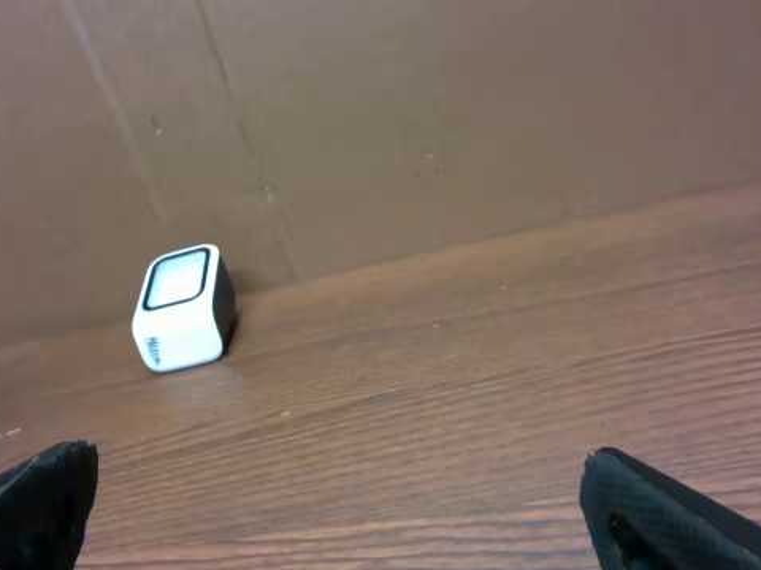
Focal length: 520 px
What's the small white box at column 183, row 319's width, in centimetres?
The small white box at column 183, row 319 has a width of 11 cm.

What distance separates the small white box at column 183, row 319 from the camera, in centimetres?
In camera coordinates, the small white box at column 183, row 319 has a depth of 52 cm.

